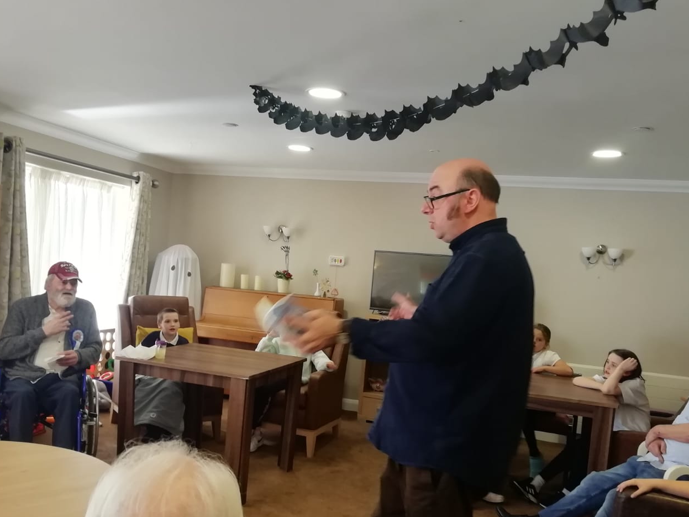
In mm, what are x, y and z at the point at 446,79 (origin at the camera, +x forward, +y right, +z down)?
(2745, 455, -804)

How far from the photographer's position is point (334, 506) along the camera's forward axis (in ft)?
10.5

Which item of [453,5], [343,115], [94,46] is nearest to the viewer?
[453,5]

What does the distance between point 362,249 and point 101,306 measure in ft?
7.92

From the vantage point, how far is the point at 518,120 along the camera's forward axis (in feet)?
11.0

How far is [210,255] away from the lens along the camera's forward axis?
238 inches

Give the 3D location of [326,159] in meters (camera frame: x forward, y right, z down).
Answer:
(5.08, -0.16, -0.83)

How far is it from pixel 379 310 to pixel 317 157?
58.3 inches

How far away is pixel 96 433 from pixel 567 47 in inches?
113

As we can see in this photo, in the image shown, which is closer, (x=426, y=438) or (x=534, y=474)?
(x=426, y=438)

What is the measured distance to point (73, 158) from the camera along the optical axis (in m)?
4.71

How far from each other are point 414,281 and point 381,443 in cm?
387

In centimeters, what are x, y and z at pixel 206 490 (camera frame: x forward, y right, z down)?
(85, -20, 34)

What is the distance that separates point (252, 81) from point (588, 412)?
8.03ft

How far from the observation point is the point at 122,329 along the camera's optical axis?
3.92m

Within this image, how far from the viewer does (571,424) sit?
3869 millimetres

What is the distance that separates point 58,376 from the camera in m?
3.06

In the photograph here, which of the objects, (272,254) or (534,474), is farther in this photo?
(272,254)

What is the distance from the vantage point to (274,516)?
2980mm

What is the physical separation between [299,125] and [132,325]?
73.2 inches

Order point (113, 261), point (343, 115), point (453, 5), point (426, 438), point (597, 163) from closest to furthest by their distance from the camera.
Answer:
point (426, 438), point (453, 5), point (343, 115), point (597, 163), point (113, 261)

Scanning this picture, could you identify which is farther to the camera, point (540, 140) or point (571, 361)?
point (571, 361)

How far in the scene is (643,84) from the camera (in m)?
2.64
